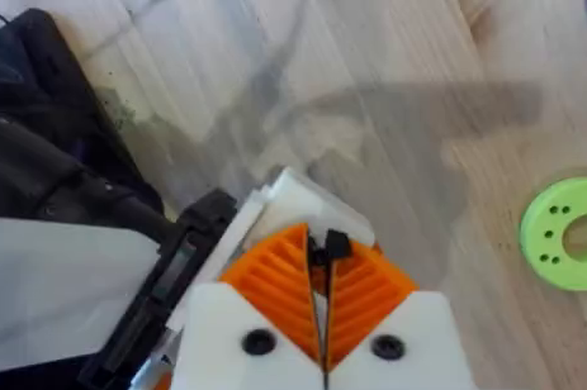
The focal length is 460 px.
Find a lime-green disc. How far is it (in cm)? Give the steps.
Location: (580, 196)
Edge pixels: (585, 177), (585, 290)
Span in pixels = 290 − 177 = 113 px
True span ≈ 8.8 cm
Distance from the camera = focal length × true span ÷ span in pixels = 460 × 8.8 ÷ 113 = 35.8 cm
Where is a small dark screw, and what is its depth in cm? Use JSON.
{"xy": [388, 348], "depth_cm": 13.6}
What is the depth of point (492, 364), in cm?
40.3
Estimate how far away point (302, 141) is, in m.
0.376
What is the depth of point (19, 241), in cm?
15.0
